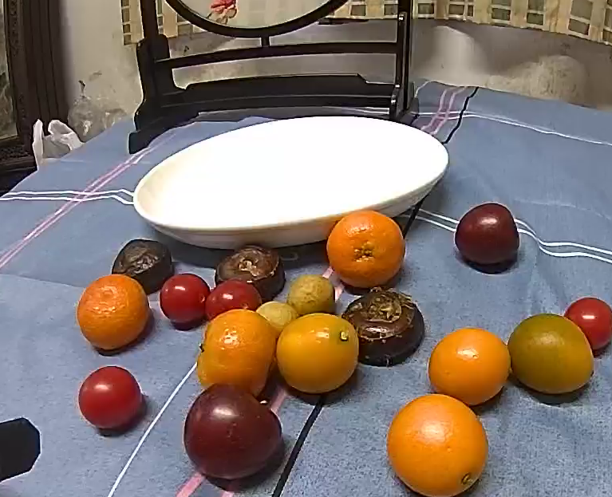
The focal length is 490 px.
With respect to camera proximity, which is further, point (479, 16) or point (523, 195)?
point (479, 16)

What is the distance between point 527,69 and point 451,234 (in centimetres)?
96.1

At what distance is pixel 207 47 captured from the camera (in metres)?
1.386

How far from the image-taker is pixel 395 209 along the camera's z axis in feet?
1.064

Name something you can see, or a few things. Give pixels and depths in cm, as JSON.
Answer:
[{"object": "orange", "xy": [437, 446], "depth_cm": 15.5}]

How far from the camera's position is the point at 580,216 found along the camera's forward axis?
356mm

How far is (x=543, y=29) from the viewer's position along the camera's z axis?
97.0 cm

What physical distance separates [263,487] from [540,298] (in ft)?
0.617

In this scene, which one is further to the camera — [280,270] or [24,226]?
[24,226]

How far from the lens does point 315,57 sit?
50.04 inches

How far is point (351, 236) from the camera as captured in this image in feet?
0.916

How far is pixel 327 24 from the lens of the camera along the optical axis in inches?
45.63

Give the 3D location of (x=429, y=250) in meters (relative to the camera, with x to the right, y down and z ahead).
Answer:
(0.082, 0.000, 0.322)

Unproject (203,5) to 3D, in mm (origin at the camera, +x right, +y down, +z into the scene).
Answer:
(-143, -319, 576)

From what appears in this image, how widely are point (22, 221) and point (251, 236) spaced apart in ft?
1.089

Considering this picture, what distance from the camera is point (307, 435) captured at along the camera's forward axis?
0.658ft

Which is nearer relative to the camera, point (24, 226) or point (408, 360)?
point (408, 360)

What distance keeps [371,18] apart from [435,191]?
2.564ft
